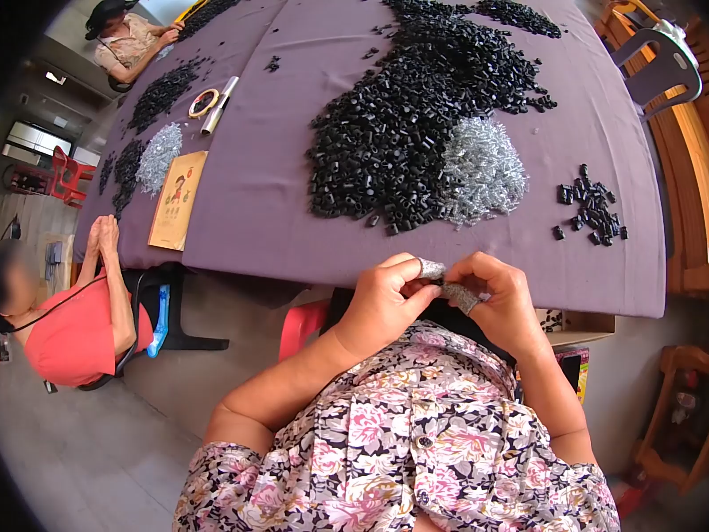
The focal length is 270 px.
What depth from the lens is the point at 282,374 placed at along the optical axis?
0.287m

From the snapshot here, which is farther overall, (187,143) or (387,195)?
(187,143)

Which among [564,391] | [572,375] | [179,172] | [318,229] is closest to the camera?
[564,391]

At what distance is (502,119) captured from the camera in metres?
0.342

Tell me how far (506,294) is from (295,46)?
0.640 metres

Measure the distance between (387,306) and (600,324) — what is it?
0.994 meters

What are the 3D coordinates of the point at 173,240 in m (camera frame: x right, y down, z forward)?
(-0.366, -0.055, 0.459)

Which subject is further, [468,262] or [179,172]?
[179,172]

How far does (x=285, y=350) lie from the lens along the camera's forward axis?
16.11 inches

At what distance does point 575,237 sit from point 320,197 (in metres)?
0.380

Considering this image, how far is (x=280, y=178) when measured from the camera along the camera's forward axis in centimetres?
40.0

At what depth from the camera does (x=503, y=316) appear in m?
0.230

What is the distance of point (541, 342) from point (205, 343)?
1.119 m

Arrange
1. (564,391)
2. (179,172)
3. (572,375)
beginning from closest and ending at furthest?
1. (564,391)
2. (179,172)
3. (572,375)

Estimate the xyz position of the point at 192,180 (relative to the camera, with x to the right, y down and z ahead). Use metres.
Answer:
(-0.338, -0.180, 0.472)

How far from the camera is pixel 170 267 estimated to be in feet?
2.214

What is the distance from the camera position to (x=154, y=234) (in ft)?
1.587

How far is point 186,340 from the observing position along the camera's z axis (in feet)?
2.814

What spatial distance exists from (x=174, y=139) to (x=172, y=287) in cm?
45.1

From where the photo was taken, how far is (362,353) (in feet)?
0.856

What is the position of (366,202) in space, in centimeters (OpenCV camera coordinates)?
(1.6, -8.5, 35.8)

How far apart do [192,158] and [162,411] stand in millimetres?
1242

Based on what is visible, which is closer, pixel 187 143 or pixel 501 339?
pixel 501 339
